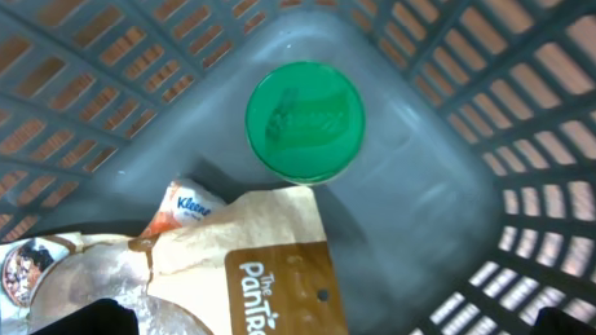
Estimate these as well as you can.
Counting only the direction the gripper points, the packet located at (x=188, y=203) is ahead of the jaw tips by 7 inches.
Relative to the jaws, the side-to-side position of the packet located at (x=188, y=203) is 4 inches to the left.
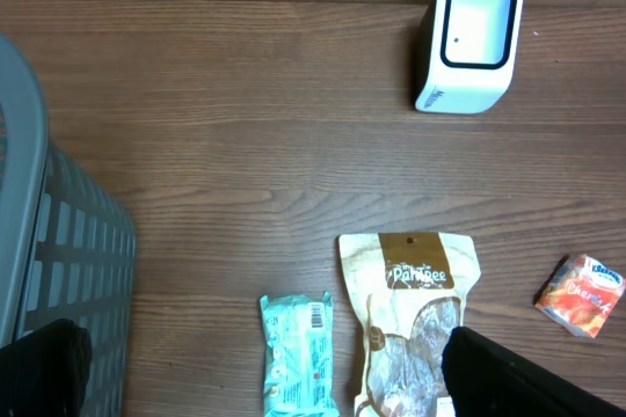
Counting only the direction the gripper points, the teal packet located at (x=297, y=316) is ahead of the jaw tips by 9 inches.
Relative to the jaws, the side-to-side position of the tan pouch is 6 inches to the right.
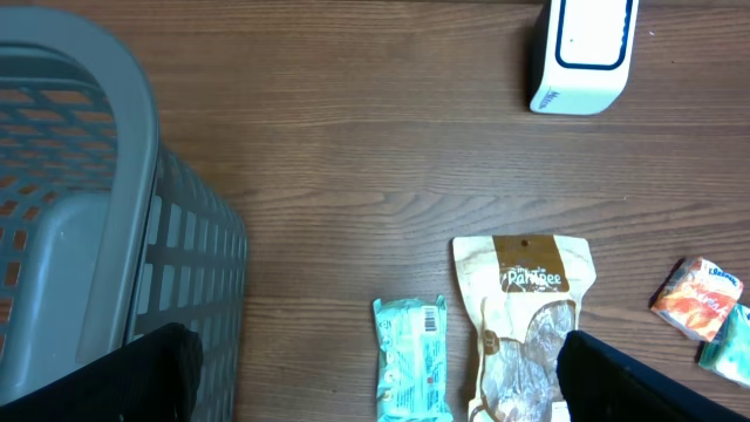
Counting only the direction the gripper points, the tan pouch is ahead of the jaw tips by 10 inches.
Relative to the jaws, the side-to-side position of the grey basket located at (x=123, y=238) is 3 inches to the left.
